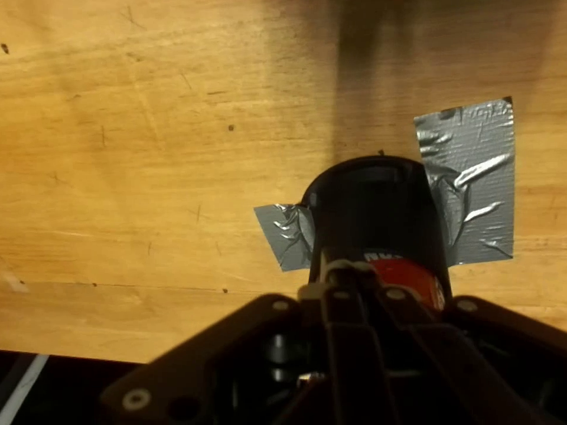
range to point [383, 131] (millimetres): 258
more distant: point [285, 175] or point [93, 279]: point [93, 279]
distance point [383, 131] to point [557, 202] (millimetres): 118
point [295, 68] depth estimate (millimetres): 239
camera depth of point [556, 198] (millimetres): 272
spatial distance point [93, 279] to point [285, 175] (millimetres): 240
